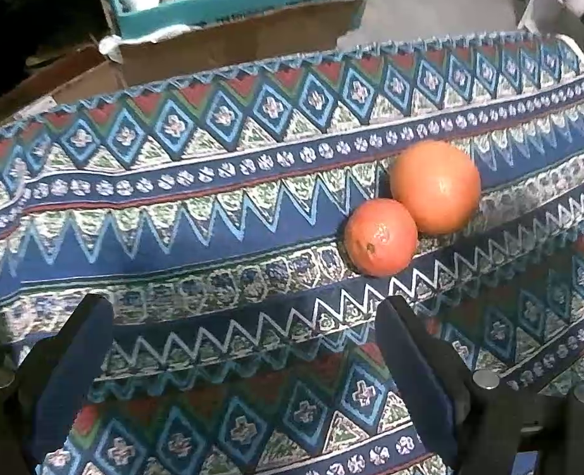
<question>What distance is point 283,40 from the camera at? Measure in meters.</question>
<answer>Close to 0.470 meters.</answer>
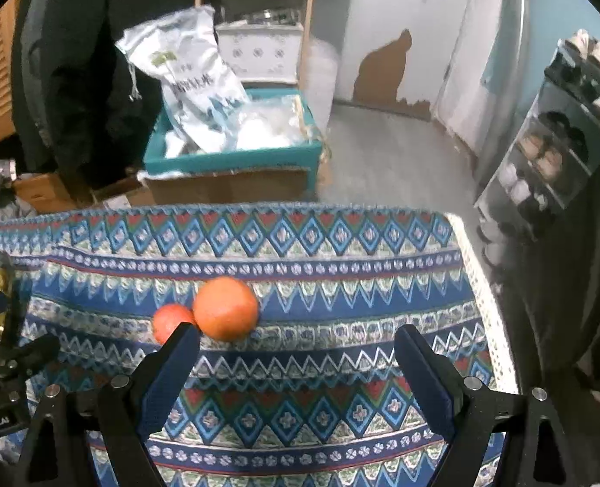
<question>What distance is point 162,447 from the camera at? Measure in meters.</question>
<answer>Close to 0.169 meters.</answer>
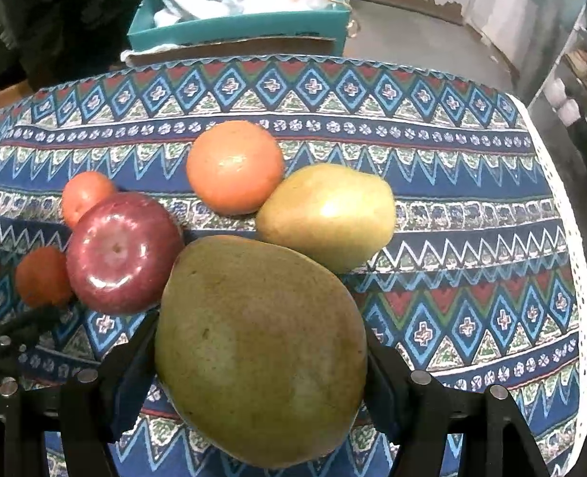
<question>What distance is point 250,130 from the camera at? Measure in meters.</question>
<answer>Close to 0.170 meters.</answer>
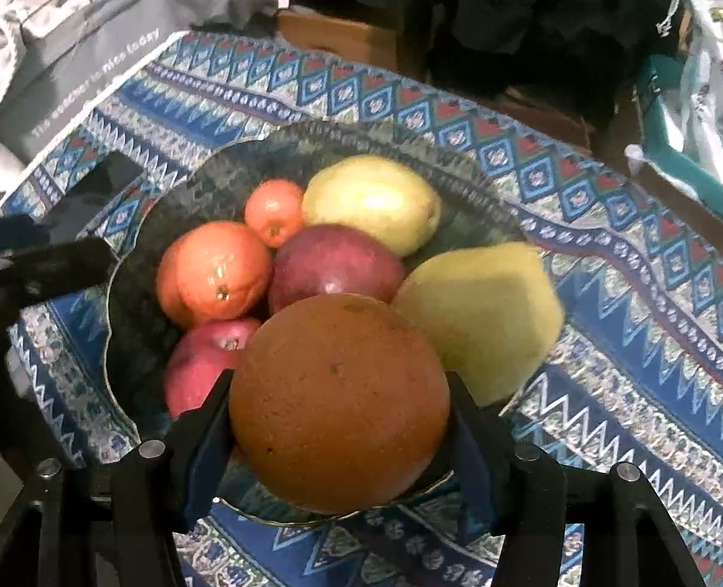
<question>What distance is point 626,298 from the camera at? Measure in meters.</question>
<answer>Close to 0.186 meters.</answer>
